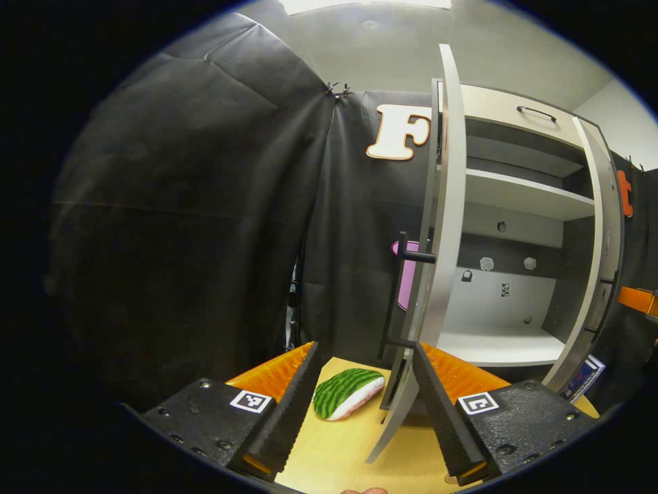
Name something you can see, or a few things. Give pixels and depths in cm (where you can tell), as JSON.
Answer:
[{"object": "watermelon-slice toy", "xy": [346, 392], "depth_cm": 49.6}, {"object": "dark handle", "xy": [536, 112]}]

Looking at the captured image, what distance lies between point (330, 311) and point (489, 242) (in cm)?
62.1

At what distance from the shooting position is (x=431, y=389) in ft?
0.26

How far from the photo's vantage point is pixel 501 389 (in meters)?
0.05

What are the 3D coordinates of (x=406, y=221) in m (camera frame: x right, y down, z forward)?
(0.250, -0.097, 0.681)

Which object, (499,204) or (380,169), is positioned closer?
(499,204)

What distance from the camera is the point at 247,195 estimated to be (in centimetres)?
49.7

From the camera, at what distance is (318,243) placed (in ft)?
2.47

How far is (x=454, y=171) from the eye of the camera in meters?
0.13

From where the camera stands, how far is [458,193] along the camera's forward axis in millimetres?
132

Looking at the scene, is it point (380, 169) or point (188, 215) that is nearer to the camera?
point (188, 215)

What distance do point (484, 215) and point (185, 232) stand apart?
2.602ft

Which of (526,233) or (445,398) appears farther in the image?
(526,233)

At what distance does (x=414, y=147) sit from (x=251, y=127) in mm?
537

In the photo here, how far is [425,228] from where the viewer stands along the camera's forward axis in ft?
1.15

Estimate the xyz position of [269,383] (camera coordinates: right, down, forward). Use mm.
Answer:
(-34, 77, 89)

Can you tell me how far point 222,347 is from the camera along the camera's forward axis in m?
0.47

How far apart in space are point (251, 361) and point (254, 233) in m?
0.44
